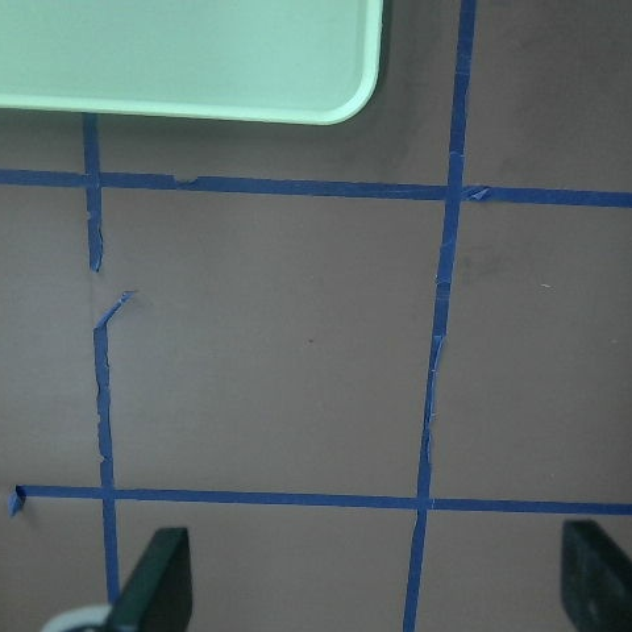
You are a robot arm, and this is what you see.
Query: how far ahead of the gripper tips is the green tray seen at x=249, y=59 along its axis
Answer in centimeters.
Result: 25.3 centimeters
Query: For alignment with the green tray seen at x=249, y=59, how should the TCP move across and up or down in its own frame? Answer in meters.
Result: 0.064 meters to the left, 0.198 meters up
